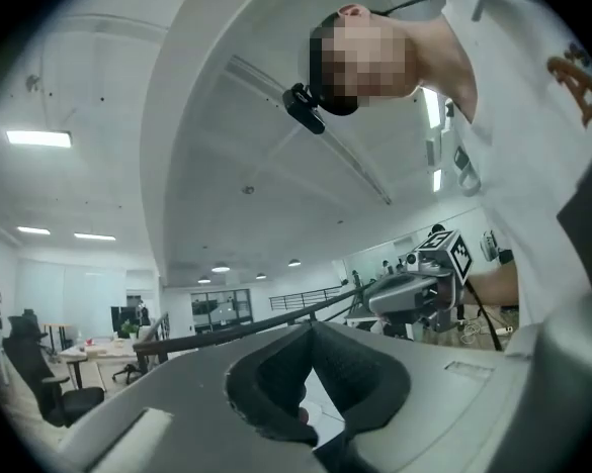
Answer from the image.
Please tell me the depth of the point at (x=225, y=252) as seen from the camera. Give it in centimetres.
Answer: 527.1
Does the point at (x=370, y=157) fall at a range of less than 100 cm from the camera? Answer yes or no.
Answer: No
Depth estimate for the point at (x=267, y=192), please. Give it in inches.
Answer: 132.1
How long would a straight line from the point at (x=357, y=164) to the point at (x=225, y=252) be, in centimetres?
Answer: 498.5
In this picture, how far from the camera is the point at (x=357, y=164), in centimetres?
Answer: 292.3
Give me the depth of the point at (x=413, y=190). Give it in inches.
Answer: 168.0
